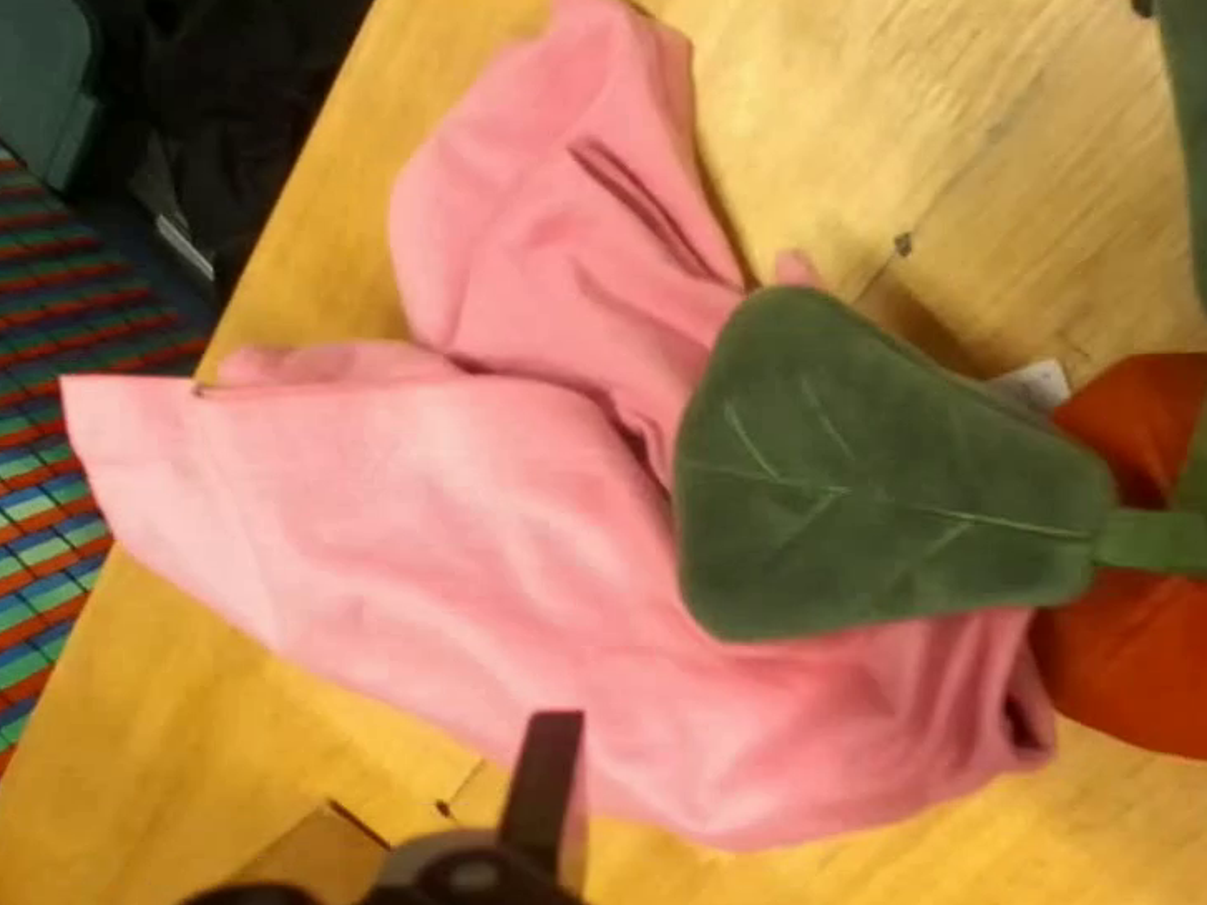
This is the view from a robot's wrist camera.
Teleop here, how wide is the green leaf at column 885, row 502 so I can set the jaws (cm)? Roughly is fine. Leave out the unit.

7

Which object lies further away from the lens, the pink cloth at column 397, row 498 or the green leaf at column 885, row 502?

pink cloth

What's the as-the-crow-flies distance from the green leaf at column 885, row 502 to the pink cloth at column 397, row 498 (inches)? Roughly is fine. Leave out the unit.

4

